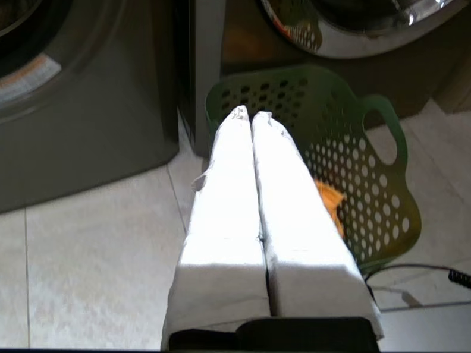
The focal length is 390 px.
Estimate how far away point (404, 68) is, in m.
0.884
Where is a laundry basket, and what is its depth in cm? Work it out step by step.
Pixel: (352, 170)
Endpoints: (252, 72), (422, 229)
Apparent size = √((422 - 252)² + (229 - 72)²) = 231 px
Physical size ≈ 39.5 cm
Depth = focal length × physical size / apparent size = 390 × 39.5 / 231 = 66.7 cm
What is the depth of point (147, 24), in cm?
62.8
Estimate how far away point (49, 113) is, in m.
0.686
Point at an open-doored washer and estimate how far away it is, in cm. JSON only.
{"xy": [12, 110], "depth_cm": 66.0}
